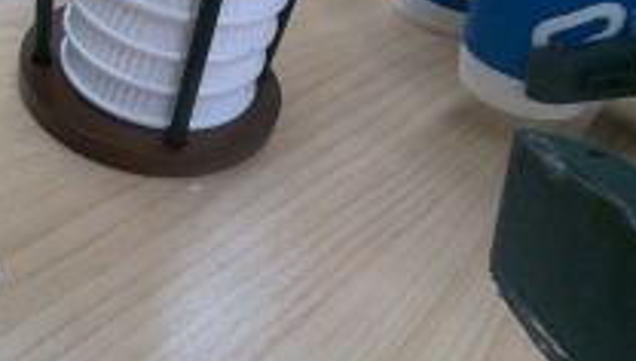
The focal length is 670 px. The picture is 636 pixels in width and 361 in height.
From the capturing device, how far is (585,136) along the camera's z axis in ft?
1.218

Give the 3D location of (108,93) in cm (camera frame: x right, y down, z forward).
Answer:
(-7.5, -3.1, 22.9)

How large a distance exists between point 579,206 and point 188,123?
16.8cm

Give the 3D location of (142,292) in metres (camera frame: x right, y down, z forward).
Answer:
(-0.054, 0.034, 0.198)

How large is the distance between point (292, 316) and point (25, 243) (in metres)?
0.087

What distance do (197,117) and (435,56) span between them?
18.2cm

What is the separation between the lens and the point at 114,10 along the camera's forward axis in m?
0.211

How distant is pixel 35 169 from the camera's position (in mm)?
217

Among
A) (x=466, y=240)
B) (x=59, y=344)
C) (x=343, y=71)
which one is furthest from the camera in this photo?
(x=343, y=71)

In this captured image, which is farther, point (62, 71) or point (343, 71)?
point (343, 71)

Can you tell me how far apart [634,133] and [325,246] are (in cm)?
22.9

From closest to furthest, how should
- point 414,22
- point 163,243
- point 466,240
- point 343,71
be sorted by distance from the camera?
point 163,243 → point 466,240 → point 343,71 → point 414,22

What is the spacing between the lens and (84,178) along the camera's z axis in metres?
0.222

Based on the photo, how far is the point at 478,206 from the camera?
29.3 cm

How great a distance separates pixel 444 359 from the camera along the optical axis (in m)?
0.225

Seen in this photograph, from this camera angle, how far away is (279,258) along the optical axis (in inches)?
9.04

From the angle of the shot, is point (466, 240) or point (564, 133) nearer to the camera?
point (466, 240)

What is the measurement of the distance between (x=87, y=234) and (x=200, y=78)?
0.207 feet

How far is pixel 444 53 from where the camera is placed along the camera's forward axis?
0.389 meters

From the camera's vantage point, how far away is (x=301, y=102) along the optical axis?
0.304 meters

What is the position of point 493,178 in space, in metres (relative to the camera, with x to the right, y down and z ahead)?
(0.076, -0.001, 0.313)

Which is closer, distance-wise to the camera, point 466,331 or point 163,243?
point 163,243

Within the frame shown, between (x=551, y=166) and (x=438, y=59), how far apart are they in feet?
1.001
